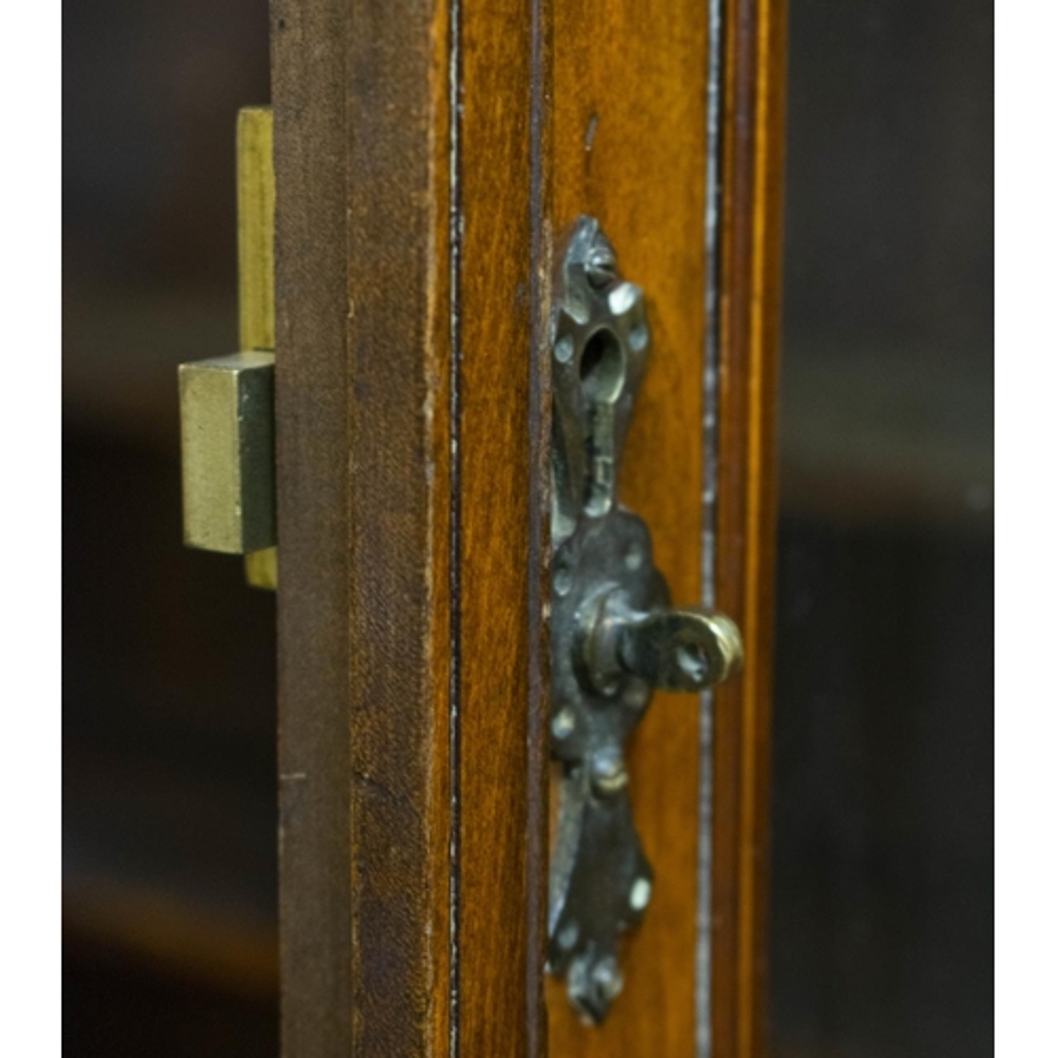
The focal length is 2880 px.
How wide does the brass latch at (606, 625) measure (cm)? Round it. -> 3 cm
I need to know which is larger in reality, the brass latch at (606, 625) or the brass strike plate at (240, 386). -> The brass latch
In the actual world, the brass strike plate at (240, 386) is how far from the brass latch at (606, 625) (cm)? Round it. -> 7 cm
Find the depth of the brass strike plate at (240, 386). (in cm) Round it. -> 43 cm
